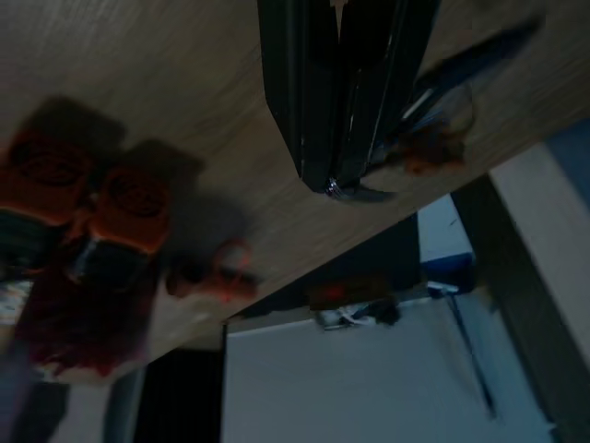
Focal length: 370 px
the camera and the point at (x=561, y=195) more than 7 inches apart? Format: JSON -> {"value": true}
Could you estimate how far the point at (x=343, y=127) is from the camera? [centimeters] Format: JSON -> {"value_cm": 7.7}
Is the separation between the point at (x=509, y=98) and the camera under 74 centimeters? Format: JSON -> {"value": true}
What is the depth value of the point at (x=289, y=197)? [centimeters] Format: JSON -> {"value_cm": 39.6}
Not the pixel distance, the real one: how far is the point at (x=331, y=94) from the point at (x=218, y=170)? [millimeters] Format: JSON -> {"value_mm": 300}
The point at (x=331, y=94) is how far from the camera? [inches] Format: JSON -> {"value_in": 2.7}
